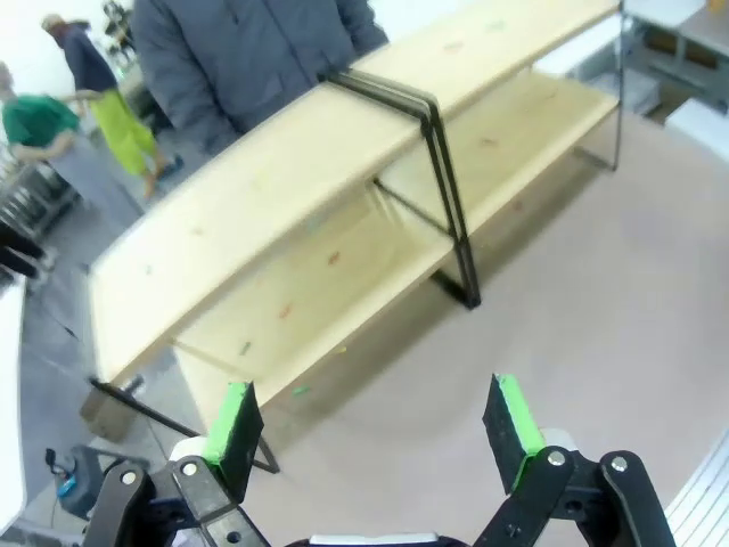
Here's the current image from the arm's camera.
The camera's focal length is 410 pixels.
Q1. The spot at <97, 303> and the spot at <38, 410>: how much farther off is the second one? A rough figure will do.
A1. 160cm.

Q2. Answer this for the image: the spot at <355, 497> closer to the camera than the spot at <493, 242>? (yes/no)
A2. Yes.

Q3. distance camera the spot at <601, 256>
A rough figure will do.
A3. 60cm.

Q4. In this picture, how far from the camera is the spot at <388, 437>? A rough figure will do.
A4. 57cm.

